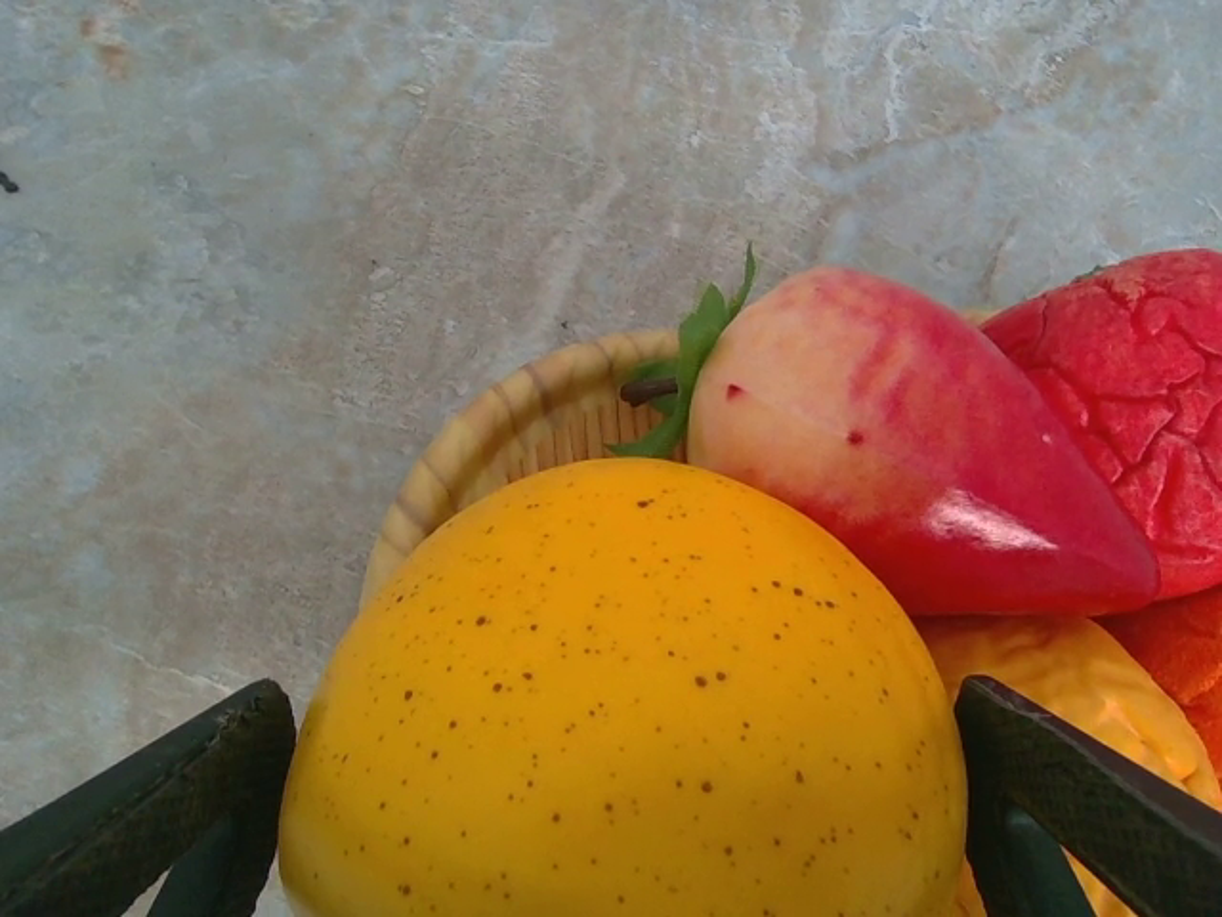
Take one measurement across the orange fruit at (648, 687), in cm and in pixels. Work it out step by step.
Actual size: about 6.8 cm
Edges: (319, 687), (944, 687)
Size in the image = 944 - 319 = 625 px
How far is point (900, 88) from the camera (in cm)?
21.2
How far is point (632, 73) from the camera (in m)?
0.192
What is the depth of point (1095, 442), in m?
0.123
